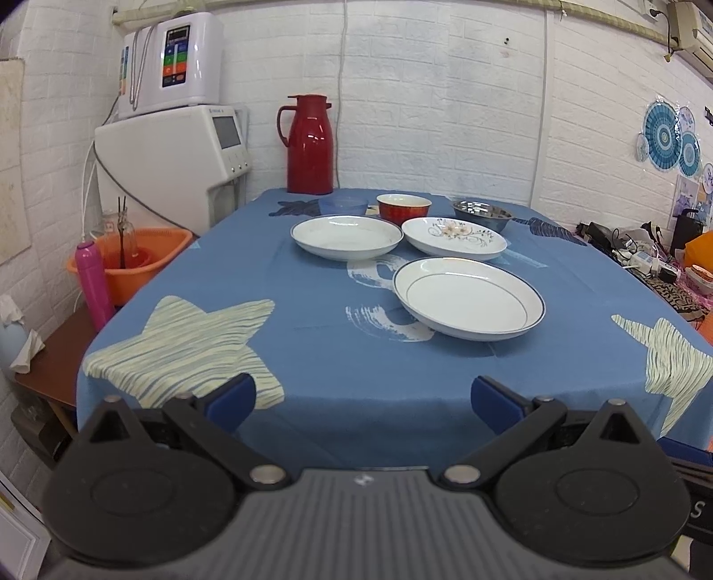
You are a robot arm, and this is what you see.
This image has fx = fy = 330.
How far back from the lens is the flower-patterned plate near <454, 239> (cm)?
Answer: 59.9 cm
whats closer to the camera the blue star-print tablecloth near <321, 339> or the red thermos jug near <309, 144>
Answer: The blue star-print tablecloth
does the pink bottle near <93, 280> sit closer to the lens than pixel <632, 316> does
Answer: No
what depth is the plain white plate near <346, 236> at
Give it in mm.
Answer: 564 mm
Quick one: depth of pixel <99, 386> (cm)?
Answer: 24.8 cm
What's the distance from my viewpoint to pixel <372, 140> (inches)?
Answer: 38.1 in
